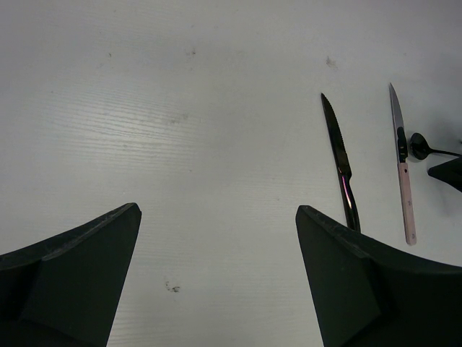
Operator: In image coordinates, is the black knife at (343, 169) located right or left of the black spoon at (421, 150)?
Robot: left
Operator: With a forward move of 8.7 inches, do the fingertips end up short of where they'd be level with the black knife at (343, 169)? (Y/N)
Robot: N.
